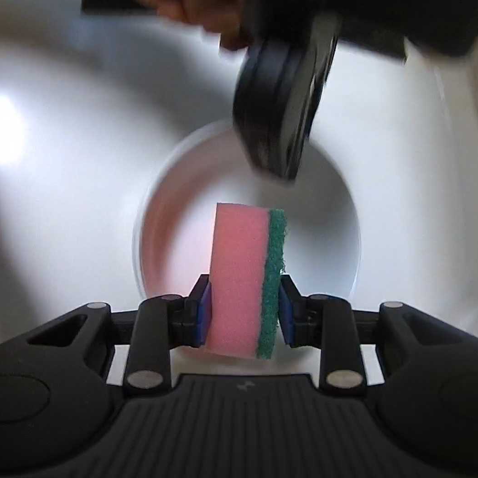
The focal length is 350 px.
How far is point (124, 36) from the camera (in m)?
0.228
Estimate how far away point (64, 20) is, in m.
0.206
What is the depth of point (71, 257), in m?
0.206
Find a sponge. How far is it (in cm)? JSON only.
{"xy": [245, 270], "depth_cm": 13.6}
